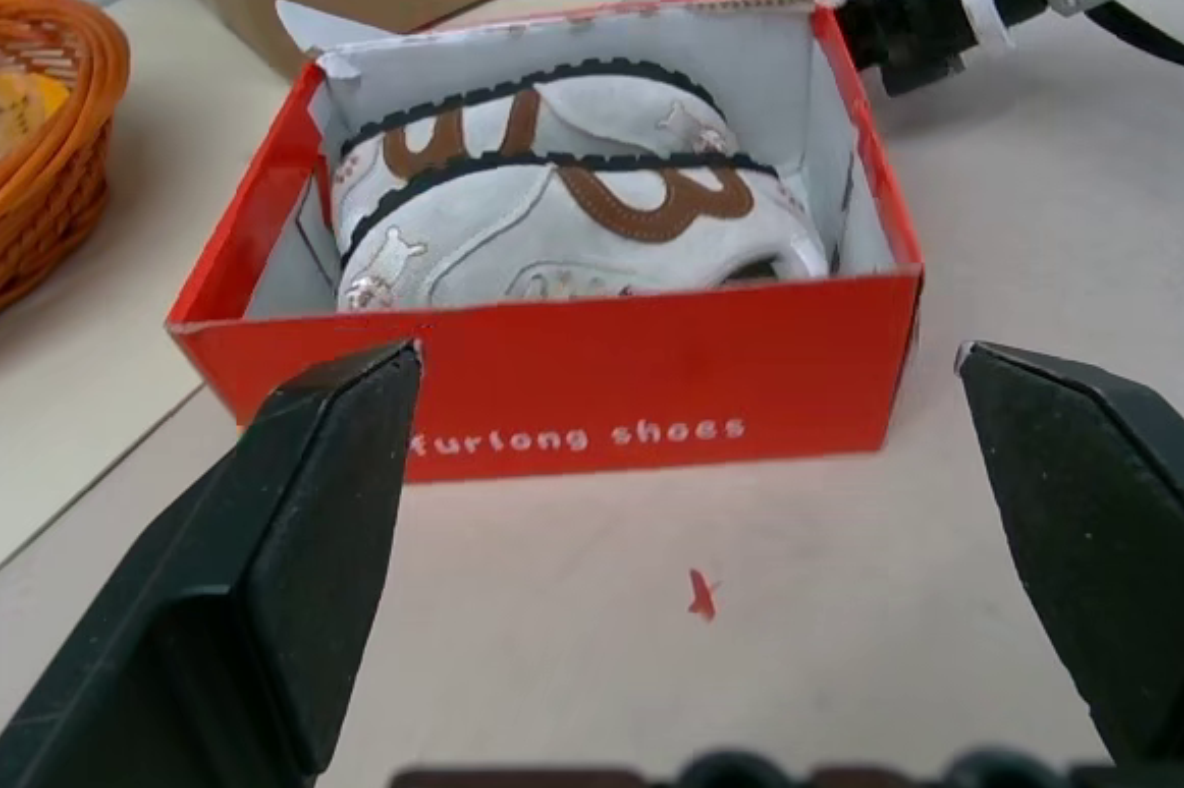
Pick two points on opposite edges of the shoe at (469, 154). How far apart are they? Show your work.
Physical size ≈ 14.7 cm
Endpoints: (330, 190), (708, 95)
Size in pixels = √((708 − 330)² + (190 − 95)²) = 390 px
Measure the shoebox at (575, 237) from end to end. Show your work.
Physical size ≈ 20.4 cm
Endpoints: (201, 252), (910, 224)
Size in pixels = √((910 − 201)² + (252 − 224)²) = 710 px
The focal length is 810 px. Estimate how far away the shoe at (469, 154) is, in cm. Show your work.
Distance = focal length × physical size ÷ size in pixels = 810 × 14.7 ÷ 390 = 30.5 cm
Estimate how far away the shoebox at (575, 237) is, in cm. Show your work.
Distance = focal length × physical size ÷ size in pixels = 810 × 20.4 ÷ 710 = 23.3 cm
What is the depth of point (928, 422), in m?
0.262
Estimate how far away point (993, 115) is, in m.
0.369
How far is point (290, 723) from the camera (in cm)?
6.6
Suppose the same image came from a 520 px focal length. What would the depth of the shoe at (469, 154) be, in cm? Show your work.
Distance = focal length × physical size ÷ size in pixels = 520 × 14.7 ÷ 390 = 19.6 cm
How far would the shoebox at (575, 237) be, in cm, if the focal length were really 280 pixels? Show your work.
Distance = focal length × physical size ÷ size in pixels = 280 × 20.4 ÷ 710 = 8.0 cm
